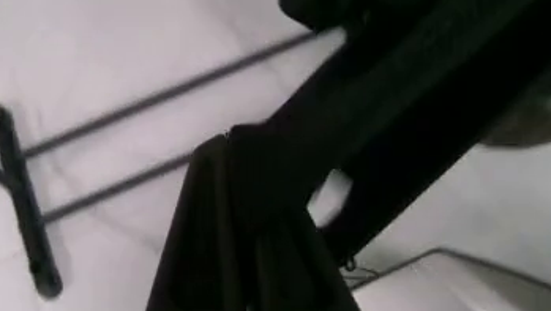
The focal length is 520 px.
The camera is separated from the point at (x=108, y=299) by 830 millimetres.
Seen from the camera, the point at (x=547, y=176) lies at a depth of 958 millimetres.
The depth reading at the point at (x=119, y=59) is 1023 millimetres.
